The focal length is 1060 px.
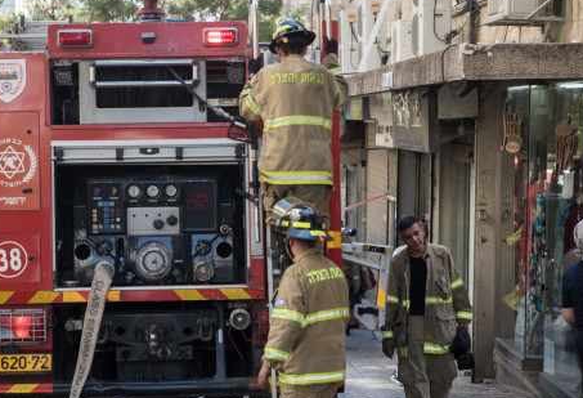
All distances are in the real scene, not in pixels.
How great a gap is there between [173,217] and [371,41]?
10.2 metres

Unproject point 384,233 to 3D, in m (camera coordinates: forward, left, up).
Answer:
(18.30, -1.59, -0.60)

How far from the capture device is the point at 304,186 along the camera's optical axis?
6450 millimetres

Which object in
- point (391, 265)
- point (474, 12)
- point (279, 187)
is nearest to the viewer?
point (279, 187)

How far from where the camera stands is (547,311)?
9828mm

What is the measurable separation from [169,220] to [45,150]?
92cm

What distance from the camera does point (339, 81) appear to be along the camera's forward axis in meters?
6.74

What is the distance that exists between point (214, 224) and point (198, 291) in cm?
50

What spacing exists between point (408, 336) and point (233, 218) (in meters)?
1.70

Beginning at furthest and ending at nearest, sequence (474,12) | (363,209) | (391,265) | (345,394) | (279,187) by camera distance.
(363,209) → (474,12) → (345,394) → (391,265) → (279,187)

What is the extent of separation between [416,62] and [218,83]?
3341 mm

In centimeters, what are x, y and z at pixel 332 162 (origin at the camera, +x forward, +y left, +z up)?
(670, -26, 23)

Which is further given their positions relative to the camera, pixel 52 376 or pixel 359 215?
pixel 359 215

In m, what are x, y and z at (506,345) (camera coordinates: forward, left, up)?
(10.90, -2.20, -1.50)

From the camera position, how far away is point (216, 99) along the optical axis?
23.1 feet

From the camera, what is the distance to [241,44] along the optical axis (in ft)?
22.5

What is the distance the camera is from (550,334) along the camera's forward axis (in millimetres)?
9746

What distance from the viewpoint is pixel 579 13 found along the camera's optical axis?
372 inches

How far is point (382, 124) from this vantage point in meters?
13.7

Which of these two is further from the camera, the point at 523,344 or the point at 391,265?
the point at 523,344

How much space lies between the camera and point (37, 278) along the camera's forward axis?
661 centimetres

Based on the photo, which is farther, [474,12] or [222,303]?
[474,12]

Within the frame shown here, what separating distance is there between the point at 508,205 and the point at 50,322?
5972 millimetres
